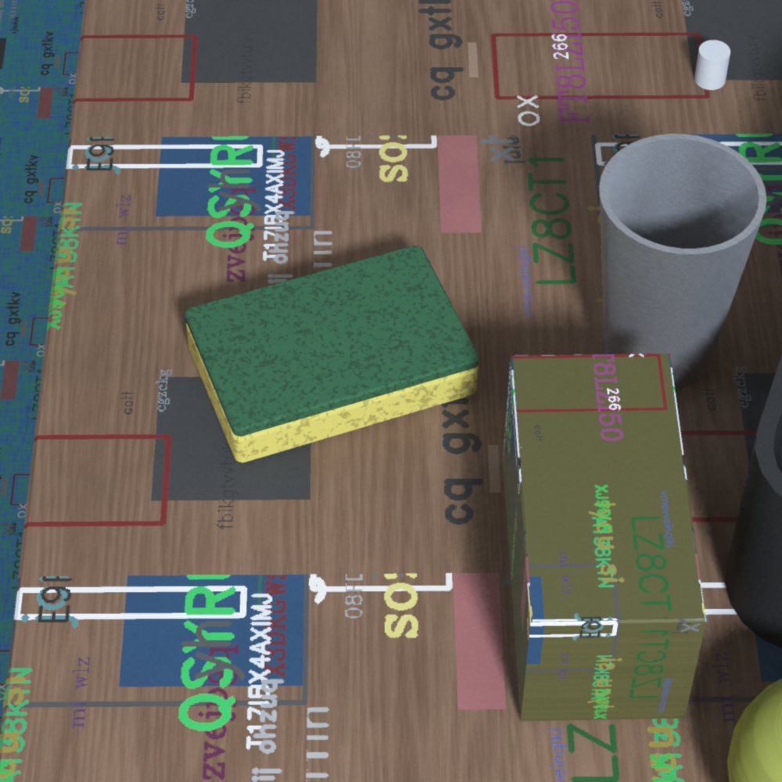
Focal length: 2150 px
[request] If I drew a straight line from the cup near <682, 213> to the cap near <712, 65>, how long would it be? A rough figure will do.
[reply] 6 inches.
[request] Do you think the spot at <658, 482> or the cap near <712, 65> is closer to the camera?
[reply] The spot at <658, 482>.
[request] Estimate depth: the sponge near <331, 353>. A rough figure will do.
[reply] 36 inches.
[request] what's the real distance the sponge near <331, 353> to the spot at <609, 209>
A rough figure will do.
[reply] 5 inches.
